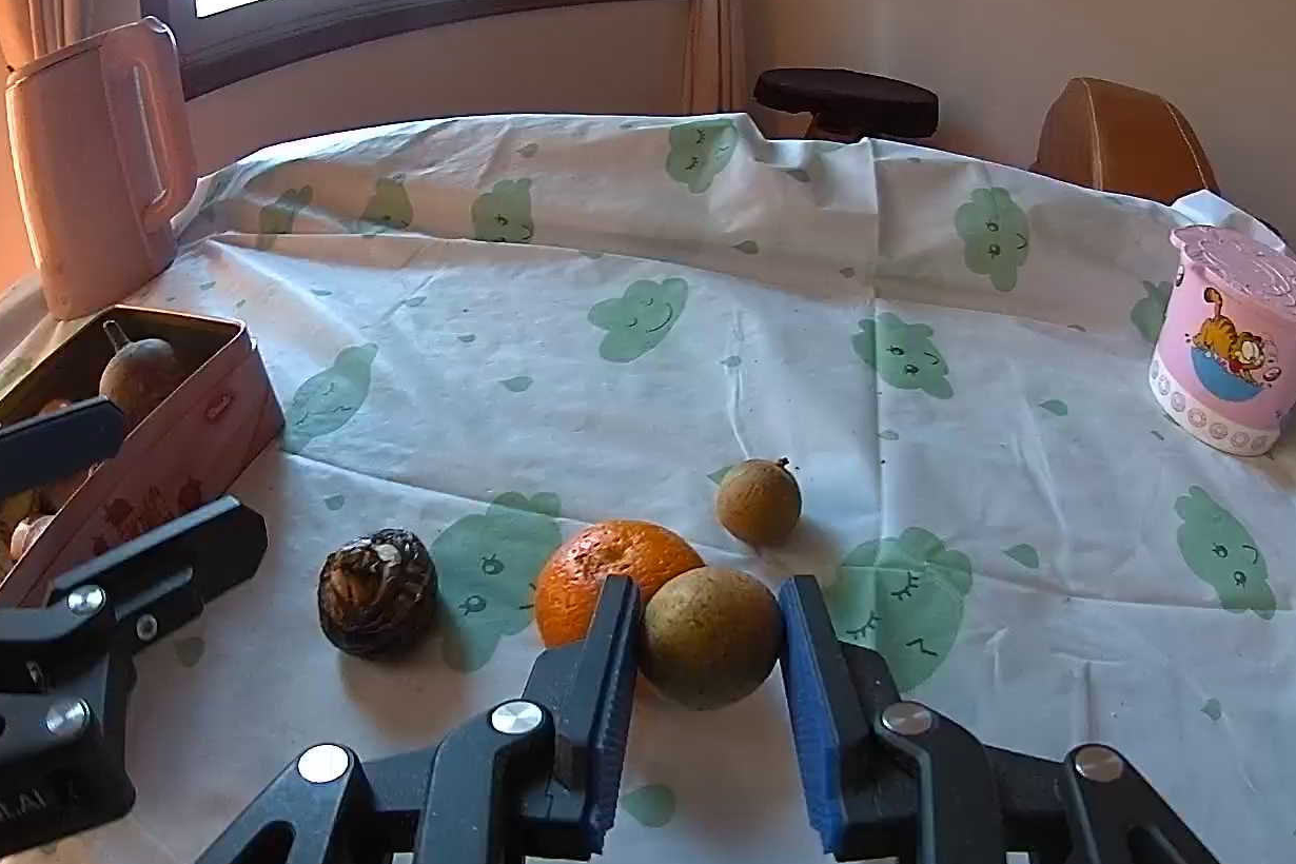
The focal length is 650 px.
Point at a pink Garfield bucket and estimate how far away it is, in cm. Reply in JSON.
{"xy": [1250, 330], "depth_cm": 20.5}
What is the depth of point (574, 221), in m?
0.354
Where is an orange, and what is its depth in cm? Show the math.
Position in the image: (646, 553)
Endpoints: (533, 610), (673, 533)
Apparent size = sqrt((673 - 533)**2 + (610 - 533)**2) = 160 px
True size ~ 4.0 cm
Distance from the camera = focal length * true size / apparent size = 650 * 4.0 / 160 = 16.2 cm
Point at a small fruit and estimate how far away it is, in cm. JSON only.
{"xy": [710, 624], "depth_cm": 10.4}
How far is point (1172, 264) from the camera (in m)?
0.310
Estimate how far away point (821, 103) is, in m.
1.778
